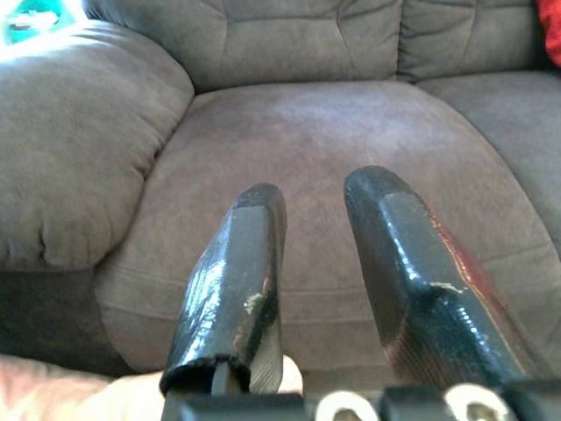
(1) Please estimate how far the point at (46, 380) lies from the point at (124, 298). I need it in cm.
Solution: 15.3 centimeters.
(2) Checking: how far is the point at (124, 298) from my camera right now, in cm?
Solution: 35.9 centimeters.
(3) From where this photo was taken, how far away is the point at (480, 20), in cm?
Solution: 72.7 centimeters.
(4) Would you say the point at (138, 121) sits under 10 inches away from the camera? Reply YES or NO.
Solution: NO.
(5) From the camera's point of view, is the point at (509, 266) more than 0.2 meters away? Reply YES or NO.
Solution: YES.
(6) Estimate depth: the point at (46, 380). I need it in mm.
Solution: 396 millimeters.
